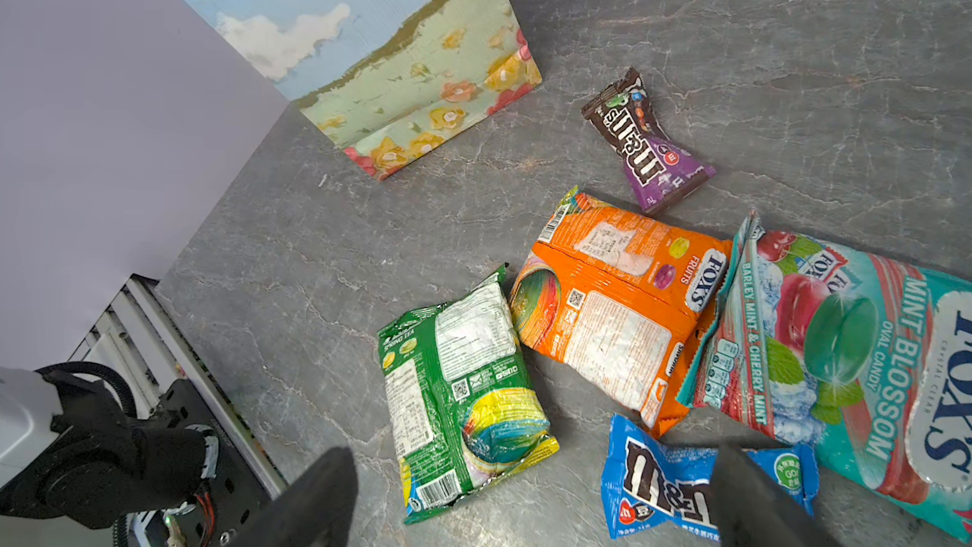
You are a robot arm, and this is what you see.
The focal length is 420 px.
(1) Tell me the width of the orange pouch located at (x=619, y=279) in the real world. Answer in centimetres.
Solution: 13.5 cm wide.
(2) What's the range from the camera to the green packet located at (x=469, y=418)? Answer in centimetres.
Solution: Maybe 29.6 cm.
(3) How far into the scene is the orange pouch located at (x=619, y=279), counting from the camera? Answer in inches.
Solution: Looks like 11.6 in.
